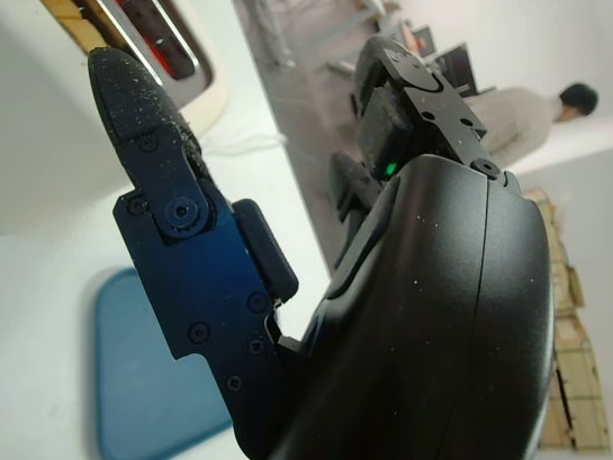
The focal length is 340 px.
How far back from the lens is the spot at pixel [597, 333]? 246.5 cm.
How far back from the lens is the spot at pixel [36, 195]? 19.7 cm.
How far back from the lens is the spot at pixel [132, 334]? 29.4 cm.
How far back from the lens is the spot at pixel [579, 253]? 251.3 cm.
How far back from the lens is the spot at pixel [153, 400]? 29.4 cm.
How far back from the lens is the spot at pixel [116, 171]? 17.8 cm.
